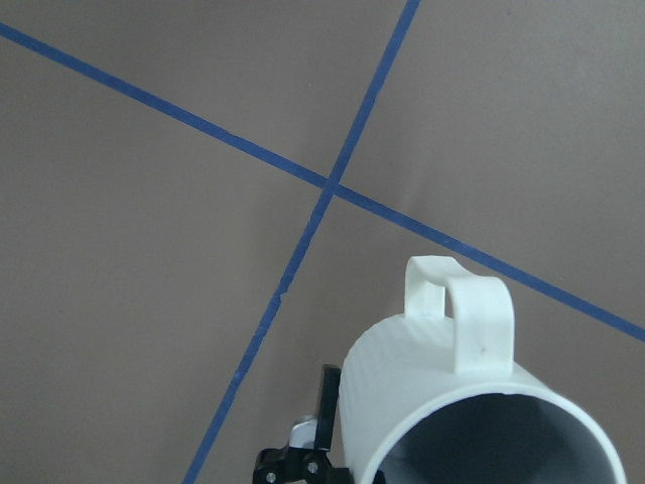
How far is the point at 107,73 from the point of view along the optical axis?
394 mm

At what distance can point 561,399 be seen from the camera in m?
0.17

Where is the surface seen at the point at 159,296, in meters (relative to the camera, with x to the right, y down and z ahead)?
(-0.143, 0.046, 0.410)

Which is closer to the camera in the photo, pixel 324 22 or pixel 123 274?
pixel 324 22

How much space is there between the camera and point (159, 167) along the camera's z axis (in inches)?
15.72

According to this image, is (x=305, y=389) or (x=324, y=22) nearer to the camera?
(x=324, y=22)

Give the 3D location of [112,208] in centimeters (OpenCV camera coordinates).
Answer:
(-18.1, -3.2, 40.4)

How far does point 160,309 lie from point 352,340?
16.9cm

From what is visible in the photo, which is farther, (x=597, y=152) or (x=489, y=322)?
(x=597, y=152)

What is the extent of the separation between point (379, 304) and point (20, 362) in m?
0.33

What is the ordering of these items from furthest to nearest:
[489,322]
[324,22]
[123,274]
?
1. [123,274]
2. [324,22]
3. [489,322]

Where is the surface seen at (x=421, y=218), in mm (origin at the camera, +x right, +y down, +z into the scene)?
(83, -22, 395)

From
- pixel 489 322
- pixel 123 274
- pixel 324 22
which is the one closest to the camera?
pixel 489 322

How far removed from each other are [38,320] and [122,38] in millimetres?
255

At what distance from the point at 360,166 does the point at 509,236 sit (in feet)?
0.45

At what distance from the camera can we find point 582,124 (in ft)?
1.25

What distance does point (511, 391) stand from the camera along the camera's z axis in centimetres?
15.4

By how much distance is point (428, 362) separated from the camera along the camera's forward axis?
0.538ft

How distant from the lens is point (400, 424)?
14.1 cm

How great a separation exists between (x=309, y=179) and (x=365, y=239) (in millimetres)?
69

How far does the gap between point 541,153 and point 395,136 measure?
0.12 m

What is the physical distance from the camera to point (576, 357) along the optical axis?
0.40 m

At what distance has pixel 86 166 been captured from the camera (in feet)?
1.32
